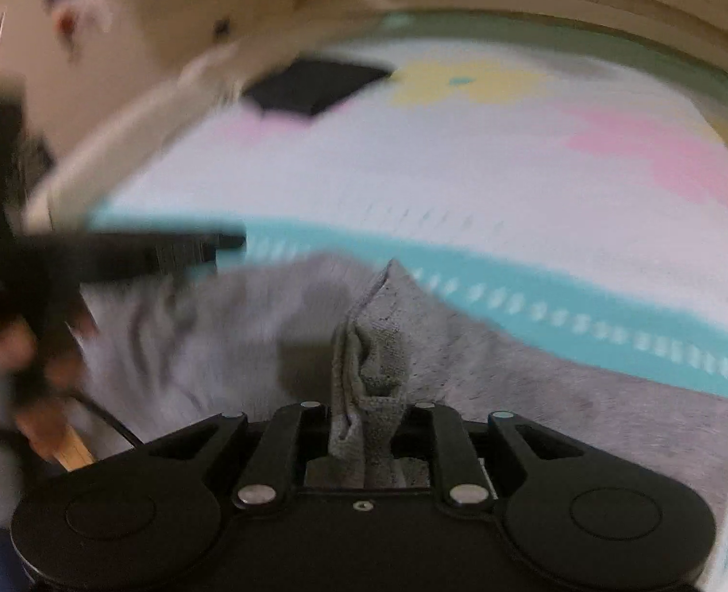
Please tell me the depth of the spot at <271, 17> as seen from the camera. Reply in plain English.

That's 104.7 cm.

Along the viewing direction, how far away is the spot at <158, 514>? Reply in plain English.

Depth: 4.5 cm.

How far back is the spot at <506, 105> relative to the spot at <503, 201>, as seen by the camera? Reply in plain English.

That's about 14.7 cm.

